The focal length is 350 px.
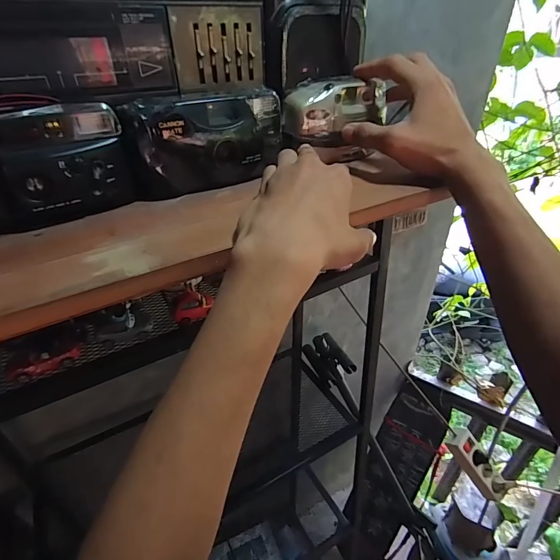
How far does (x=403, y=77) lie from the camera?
12.39 inches

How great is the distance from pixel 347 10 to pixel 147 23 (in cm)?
18.0

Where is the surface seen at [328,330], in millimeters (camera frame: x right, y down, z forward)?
(124, 131, 894)

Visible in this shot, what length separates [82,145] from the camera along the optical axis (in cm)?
25.4

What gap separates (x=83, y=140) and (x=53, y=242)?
0.076m

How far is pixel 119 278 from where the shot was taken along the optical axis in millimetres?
210

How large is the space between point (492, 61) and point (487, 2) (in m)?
0.108

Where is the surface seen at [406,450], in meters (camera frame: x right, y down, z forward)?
(0.472, 0.641, 1.276)

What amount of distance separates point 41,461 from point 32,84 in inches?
25.94

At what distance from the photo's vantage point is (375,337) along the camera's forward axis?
1.818ft

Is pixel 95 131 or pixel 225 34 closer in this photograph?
pixel 95 131

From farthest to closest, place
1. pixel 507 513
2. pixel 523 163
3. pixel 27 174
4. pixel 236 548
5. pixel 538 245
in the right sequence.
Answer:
1. pixel 507 513
2. pixel 236 548
3. pixel 523 163
4. pixel 538 245
5. pixel 27 174

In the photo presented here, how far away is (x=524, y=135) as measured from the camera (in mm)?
947

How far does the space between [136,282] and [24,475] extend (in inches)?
25.57

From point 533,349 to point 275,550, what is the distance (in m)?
1.183

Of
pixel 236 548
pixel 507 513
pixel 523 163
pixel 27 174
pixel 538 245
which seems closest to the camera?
pixel 27 174

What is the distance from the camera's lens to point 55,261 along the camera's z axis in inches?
8.73

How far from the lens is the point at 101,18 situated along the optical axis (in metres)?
0.271

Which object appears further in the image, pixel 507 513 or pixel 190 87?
pixel 507 513

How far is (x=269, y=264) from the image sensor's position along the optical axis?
198 millimetres

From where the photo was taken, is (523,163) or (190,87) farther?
(523,163)

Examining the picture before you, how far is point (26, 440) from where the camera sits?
0.594 m

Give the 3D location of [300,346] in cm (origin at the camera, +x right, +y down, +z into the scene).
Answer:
(4.7, 16.1, 82.4)
